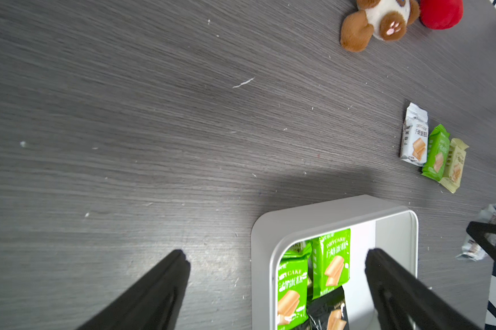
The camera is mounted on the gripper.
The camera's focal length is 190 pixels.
Annotating this image, I draw a line starting at the red plush apple and ending at the gripper. Does it head right or left?
Answer: left
If the two vertical halves of the frame changed places, would the red plush apple be found to the left of the centre line?
Answer: yes
From the wrist camera's view, if the gripper slides right, is it moving toward or away from the brown-and-white plush toy?
Answer: toward
